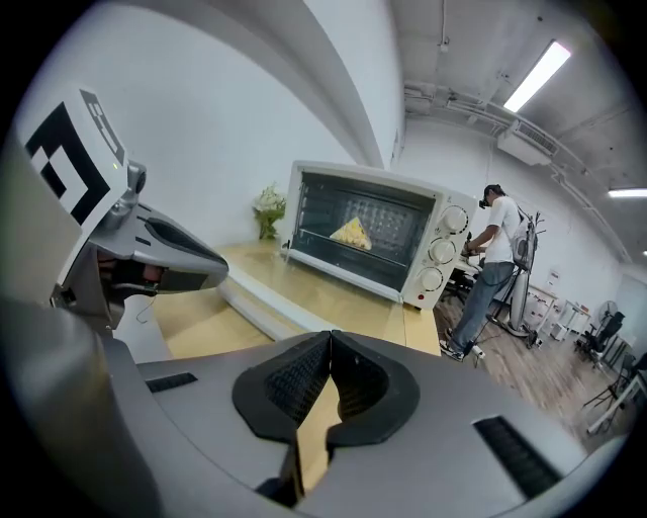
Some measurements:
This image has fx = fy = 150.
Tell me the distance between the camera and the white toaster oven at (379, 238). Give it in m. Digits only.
0.35
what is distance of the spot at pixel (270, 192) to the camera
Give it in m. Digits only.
0.47
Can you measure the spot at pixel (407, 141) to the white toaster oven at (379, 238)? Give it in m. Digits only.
3.26
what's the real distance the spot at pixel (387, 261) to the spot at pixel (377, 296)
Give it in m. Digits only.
0.09
